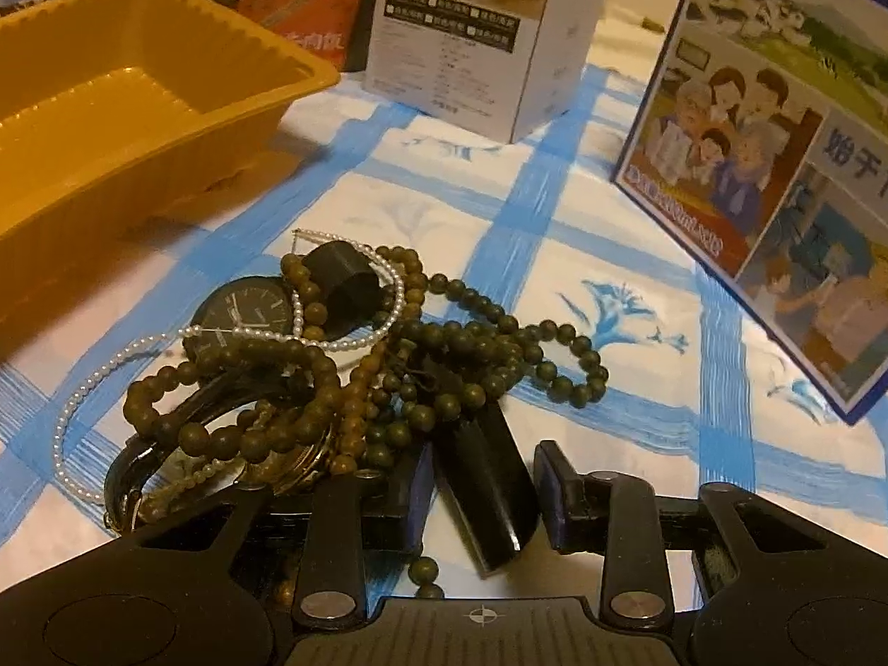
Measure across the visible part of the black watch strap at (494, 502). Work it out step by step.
Actual size ≈ 4.2 cm
Endpoints: (458, 422), (518, 554)
Apparent size = √((518 - 458)² + (554 - 422)²) = 145 px
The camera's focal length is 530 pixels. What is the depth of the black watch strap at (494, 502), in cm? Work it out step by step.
Depth = focal length × actual size / apparent size = 530 × 4.2 / 145 = 15.4 cm
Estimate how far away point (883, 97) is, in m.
0.176
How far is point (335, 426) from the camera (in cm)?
12.8
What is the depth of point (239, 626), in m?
0.049
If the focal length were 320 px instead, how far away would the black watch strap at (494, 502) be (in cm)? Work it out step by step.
Depth = focal length × actual size / apparent size = 320 × 4.2 / 145 = 9.3 cm
